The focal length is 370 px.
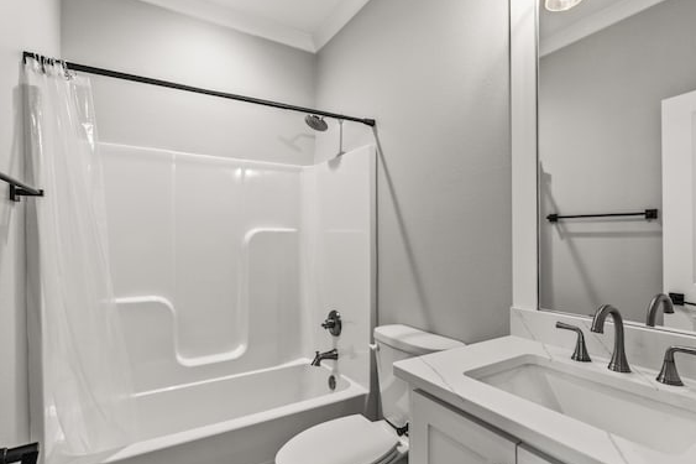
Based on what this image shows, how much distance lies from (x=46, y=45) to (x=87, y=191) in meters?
0.80

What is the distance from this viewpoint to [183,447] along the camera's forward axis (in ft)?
4.66

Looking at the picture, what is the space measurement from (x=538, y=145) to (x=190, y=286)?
2015 mm

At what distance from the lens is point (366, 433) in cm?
145

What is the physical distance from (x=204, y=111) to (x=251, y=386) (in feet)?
5.84

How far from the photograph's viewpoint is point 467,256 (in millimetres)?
1489

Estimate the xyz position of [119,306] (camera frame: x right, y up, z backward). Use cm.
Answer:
(-129, -42, -208)

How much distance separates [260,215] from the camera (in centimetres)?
250

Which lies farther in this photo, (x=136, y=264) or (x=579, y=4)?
(x=136, y=264)

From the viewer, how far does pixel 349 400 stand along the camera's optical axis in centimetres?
180

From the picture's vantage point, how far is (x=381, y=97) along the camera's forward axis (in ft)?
6.61

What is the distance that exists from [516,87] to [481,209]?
0.45 metres

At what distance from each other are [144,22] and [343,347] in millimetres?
2257

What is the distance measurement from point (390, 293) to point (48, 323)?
1.41m

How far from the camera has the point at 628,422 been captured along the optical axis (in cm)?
88

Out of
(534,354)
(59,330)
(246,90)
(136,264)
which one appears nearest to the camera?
(534,354)

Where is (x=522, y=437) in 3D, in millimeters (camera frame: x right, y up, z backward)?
(338, -398, -696)

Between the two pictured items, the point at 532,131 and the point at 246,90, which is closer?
the point at 532,131

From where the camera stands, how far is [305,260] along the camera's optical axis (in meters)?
2.63

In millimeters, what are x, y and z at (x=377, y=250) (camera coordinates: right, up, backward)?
(164, -104, -2015)

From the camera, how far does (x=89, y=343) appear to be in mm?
1370

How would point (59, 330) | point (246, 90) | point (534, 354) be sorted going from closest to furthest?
point (534, 354)
point (59, 330)
point (246, 90)

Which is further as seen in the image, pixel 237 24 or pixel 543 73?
pixel 237 24
